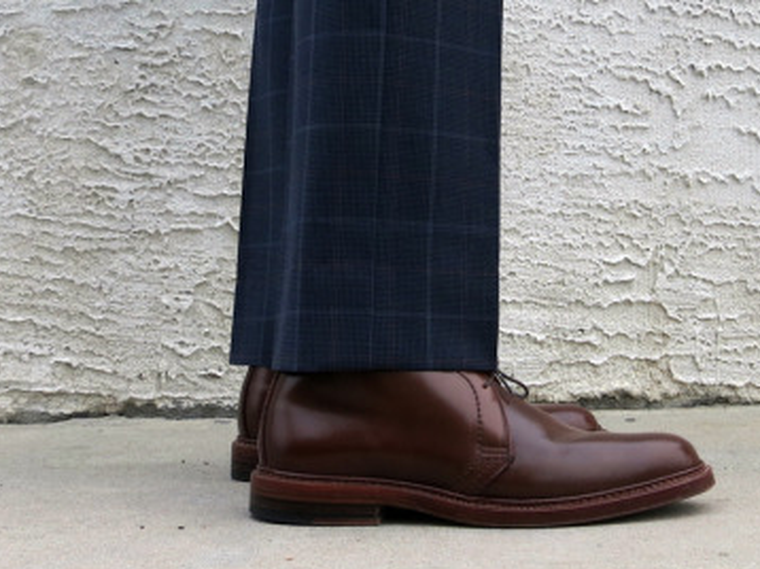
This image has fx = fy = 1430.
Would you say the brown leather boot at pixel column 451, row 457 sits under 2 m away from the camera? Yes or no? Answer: Yes
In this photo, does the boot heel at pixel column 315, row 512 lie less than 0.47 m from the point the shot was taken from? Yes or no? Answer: No
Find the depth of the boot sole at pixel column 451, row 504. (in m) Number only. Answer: 0.933
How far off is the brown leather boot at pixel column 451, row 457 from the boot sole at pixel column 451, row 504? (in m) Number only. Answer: 0.030
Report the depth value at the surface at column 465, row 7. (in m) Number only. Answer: 0.964
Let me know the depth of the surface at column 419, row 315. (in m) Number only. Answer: 0.942
